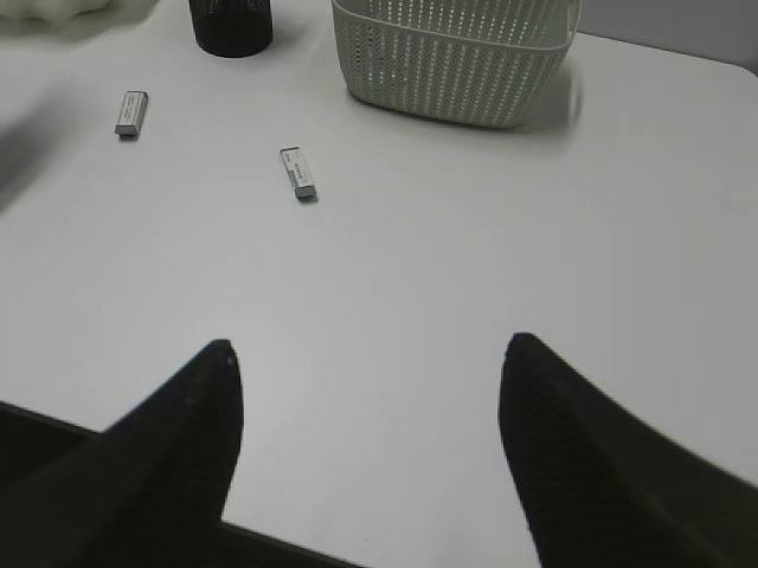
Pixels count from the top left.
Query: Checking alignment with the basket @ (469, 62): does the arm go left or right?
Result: Right.
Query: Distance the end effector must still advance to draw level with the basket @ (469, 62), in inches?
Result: 15.5 in.
